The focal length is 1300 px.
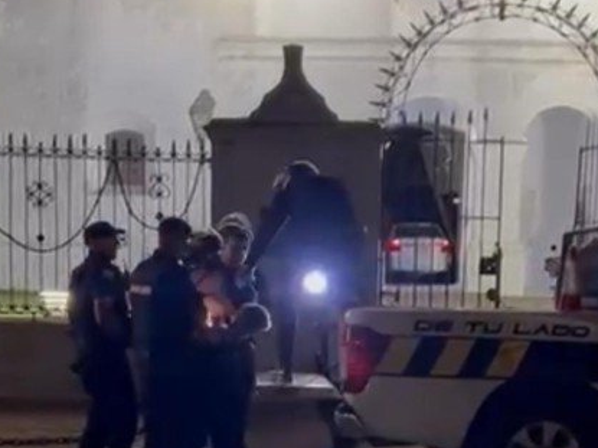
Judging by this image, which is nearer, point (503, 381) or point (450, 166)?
point (503, 381)

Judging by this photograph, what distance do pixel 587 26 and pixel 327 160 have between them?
1202cm

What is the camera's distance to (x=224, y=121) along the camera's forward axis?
12.8m

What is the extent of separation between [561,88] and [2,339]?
1364cm

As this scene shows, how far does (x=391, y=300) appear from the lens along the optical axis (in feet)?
53.9

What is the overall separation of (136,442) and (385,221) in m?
4.78

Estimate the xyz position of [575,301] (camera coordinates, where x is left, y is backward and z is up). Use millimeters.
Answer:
(-1949, -9155, -548)

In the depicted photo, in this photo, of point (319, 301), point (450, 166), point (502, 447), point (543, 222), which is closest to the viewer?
point (502, 447)

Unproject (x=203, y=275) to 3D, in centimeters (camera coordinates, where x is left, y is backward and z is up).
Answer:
(69, -942, -37)

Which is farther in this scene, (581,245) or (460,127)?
(460,127)

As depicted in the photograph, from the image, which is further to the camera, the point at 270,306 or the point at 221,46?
the point at 221,46

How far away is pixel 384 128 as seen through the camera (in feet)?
43.4

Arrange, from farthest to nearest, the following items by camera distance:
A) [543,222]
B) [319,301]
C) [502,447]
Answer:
[543,222]
[319,301]
[502,447]

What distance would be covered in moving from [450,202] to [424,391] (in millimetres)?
11673

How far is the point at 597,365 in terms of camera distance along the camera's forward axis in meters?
8.39

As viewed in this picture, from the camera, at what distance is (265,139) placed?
1277cm

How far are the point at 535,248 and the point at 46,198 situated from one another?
33.3ft

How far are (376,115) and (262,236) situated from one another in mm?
12407

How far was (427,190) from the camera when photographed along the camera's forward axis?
797 inches

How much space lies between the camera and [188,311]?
8.78 m

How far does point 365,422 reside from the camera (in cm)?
851

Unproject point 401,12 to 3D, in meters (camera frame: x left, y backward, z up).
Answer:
(-1.87, -23.71, 3.86)

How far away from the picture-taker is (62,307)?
1525cm
